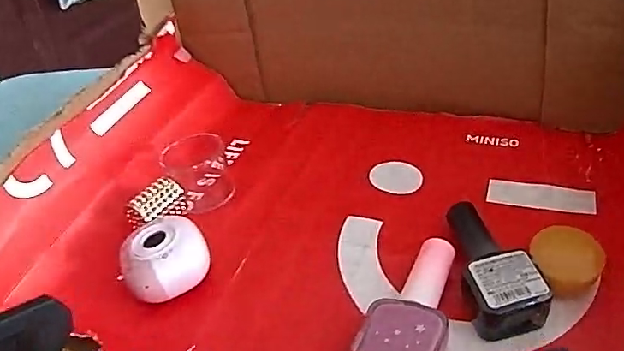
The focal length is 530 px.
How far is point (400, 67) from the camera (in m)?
0.352
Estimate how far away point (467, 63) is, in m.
0.331
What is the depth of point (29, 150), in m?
0.286
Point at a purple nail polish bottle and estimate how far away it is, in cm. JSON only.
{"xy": [398, 346], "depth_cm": 19.9}
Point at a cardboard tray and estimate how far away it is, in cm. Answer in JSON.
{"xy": [331, 48], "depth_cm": 36.3}
